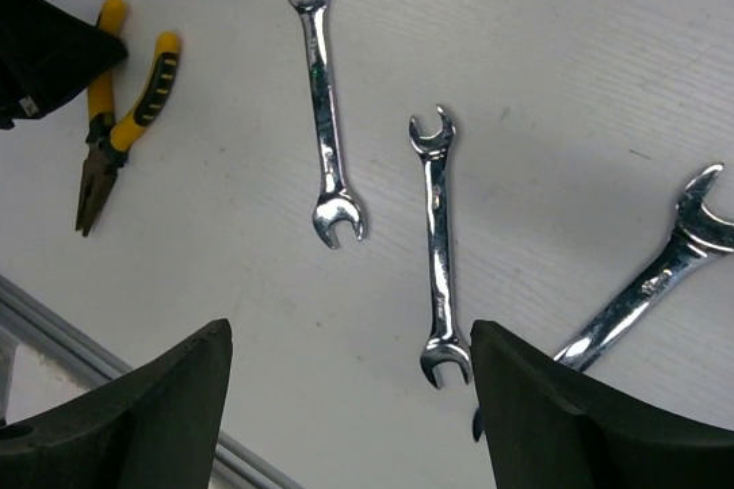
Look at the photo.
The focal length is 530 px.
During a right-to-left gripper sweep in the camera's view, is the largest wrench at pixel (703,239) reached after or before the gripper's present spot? before
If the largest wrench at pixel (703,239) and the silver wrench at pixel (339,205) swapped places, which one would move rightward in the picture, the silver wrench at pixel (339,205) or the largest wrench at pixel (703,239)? the silver wrench
